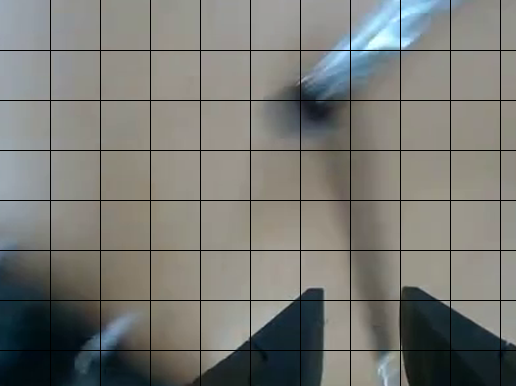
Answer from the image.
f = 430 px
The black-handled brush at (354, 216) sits 0.193 meters from the camera.
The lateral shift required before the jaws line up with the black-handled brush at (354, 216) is 0.010 meters to the right.
